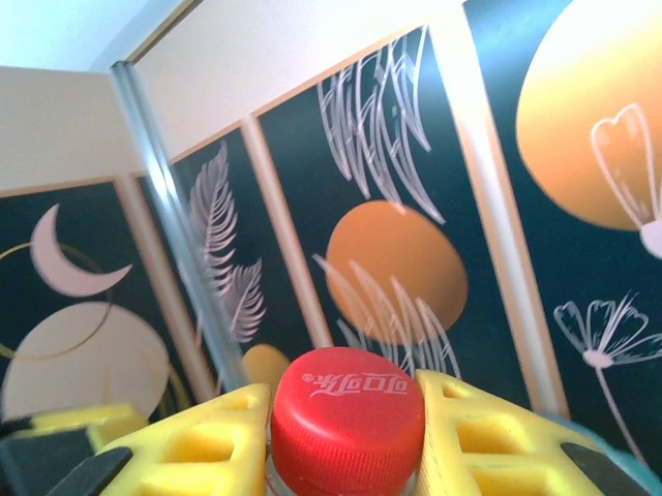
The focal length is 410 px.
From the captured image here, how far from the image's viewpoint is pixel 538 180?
46.7 cm

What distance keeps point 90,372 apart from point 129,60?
59.8 cm

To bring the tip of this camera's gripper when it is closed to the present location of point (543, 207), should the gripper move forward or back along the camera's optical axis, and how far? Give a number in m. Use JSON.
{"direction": "forward", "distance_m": 0.379}

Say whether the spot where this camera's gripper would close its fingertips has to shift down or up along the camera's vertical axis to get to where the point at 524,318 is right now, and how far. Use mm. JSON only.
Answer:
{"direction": "down", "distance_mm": 51}

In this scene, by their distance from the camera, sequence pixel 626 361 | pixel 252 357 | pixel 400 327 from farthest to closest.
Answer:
1. pixel 252 357
2. pixel 400 327
3. pixel 626 361

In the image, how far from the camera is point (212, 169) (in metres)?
0.768

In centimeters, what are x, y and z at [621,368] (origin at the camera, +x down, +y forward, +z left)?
(13.7, 47.6, -34.2)

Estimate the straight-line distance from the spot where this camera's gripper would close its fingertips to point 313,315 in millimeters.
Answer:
642

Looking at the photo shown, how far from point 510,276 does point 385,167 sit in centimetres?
21.9

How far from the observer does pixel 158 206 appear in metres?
0.830

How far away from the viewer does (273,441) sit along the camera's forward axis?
0.081 meters

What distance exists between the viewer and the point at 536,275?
0.499 metres

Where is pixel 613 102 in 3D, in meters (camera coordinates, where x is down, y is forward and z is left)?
(-0.151, 0.409, -0.287)

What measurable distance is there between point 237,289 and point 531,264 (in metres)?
0.549

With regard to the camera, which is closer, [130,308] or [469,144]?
[469,144]

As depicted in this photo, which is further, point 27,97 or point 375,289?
point 27,97

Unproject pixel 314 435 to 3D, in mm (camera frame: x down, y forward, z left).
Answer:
(32, 71, 3)

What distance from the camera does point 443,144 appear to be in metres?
0.517

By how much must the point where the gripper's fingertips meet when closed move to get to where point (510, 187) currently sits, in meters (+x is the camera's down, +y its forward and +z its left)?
(-0.112, 0.393, -0.213)

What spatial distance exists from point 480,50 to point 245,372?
2.434 ft

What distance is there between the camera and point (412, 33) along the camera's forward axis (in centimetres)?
49.9

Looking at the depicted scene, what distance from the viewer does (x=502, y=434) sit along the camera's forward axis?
0.070 meters

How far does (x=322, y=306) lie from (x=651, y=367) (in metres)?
0.457

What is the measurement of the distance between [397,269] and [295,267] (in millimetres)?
198

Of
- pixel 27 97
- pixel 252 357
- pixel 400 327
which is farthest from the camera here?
pixel 252 357

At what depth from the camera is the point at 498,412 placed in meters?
0.072

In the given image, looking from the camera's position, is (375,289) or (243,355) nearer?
(375,289)
